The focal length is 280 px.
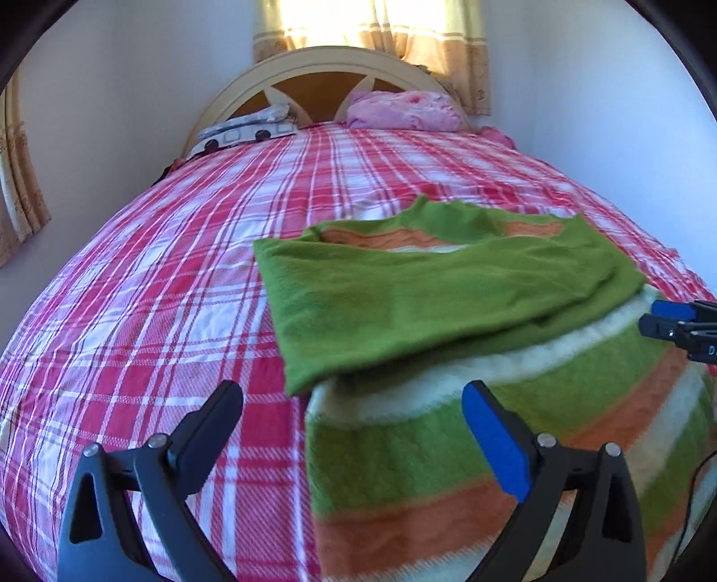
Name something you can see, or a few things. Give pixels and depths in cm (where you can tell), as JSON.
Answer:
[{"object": "cream headboard", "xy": [341, 58]}, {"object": "pink pillow", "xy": [403, 110], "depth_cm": 103.9}, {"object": "patterned pillow", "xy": [247, 130], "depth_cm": 109.3}]

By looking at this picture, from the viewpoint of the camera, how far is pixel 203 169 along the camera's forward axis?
2.532ft

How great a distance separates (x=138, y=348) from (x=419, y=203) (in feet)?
1.122

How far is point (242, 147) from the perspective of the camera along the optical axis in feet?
3.311

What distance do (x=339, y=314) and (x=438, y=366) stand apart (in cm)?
7.0

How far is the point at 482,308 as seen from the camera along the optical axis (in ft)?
0.567

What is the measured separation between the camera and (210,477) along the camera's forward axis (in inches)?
4.66

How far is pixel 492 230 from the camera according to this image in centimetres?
28.1

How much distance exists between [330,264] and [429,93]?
142.8 centimetres

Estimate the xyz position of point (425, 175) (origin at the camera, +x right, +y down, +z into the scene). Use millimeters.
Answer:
(145, -251, 474)

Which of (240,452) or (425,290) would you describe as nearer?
(240,452)

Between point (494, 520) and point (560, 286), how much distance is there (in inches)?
7.41

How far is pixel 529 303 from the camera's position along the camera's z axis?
0.557 ft

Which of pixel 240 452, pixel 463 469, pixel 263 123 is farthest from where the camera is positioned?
pixel 263 123

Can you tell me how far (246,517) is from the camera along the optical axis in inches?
4.05

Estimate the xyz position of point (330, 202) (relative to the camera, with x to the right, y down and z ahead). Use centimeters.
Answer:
(-2.8, -15.1, 38.0)

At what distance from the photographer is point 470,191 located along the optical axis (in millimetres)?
397

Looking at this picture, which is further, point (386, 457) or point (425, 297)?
point (425, 297)
